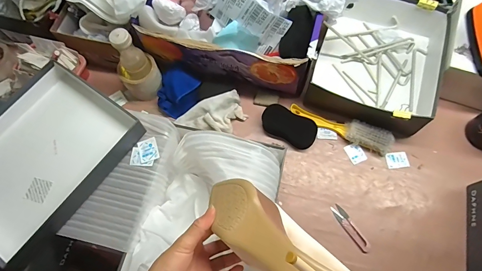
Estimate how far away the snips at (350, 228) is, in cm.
61.1
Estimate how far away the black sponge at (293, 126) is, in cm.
68.7
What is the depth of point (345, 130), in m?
0.658
